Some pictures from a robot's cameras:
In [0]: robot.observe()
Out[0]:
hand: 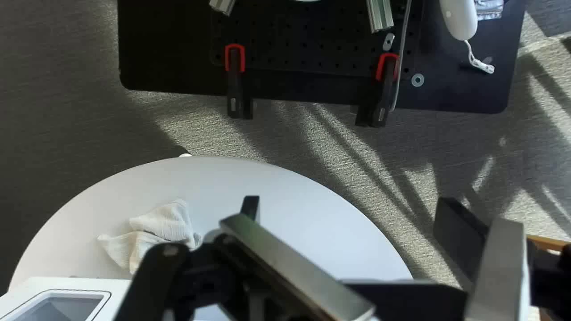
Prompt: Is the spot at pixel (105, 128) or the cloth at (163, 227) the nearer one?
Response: the cloth at (163, 227)

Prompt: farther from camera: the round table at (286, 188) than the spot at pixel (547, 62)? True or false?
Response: false

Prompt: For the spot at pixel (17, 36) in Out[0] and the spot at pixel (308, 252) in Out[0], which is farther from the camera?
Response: the spot at pixel (17, 36) in Out[0]

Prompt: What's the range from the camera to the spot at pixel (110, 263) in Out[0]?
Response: 27.5 in

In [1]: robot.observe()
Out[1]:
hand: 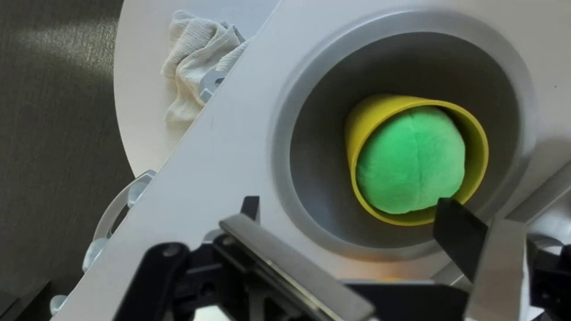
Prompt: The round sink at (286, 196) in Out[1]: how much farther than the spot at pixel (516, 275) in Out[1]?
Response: 4.9 in

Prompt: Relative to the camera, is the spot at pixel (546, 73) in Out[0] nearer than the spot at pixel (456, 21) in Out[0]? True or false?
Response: false

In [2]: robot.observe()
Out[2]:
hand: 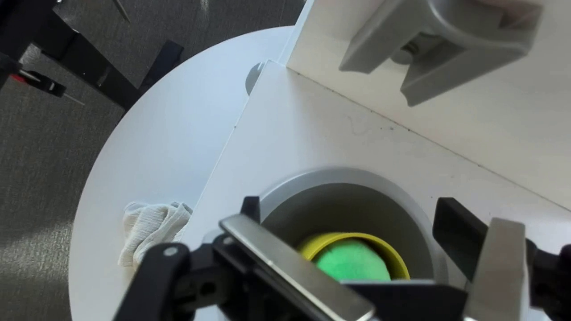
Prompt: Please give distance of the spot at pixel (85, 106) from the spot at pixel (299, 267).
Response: 59.1 in

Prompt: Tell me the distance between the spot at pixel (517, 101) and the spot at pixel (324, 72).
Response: 4.4 in

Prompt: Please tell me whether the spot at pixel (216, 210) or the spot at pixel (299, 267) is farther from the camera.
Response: the spot at pixel (216, 210)

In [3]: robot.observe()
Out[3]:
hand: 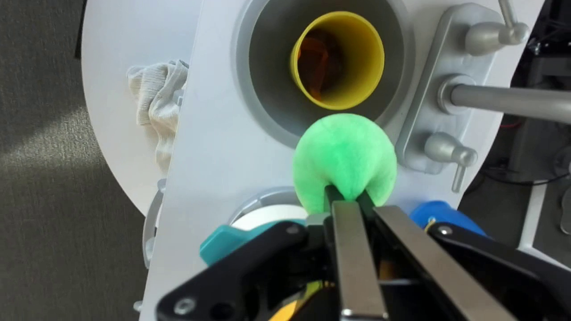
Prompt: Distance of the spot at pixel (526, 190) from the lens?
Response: 73.7 in

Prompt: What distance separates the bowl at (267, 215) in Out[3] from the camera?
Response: 10.0 in

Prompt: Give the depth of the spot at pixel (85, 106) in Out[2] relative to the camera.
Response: 52.1 in

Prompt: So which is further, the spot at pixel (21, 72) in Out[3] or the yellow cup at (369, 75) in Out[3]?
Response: the spot at pixel (21, 72) in Out[3]

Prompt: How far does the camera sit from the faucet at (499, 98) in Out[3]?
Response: 9.6 in

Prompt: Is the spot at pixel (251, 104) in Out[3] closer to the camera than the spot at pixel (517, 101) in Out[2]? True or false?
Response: false

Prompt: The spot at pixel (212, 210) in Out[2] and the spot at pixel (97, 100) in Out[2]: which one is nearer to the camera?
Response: the spot at pixel (212, 210) in Out[2]

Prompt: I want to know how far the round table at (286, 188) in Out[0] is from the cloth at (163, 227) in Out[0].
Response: 10.2 in

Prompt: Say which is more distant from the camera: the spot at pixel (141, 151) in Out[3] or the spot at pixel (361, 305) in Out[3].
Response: the spot at pixel (141, 151) in Out[3]

